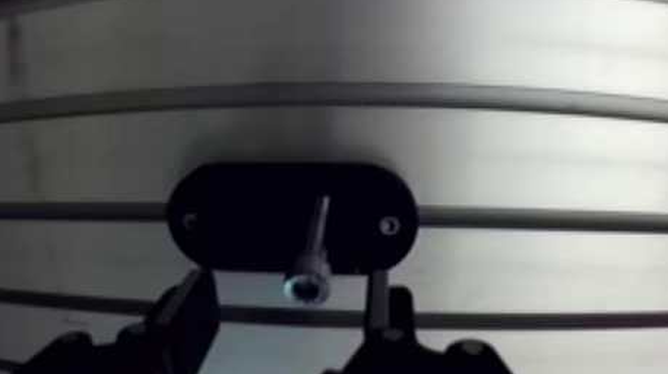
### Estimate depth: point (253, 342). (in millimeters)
257 mm

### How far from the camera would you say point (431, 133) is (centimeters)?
22 cm

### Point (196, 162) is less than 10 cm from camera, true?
no

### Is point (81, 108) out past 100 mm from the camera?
yes

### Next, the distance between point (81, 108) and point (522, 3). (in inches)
8 in

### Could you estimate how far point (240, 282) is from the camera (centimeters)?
25 cm

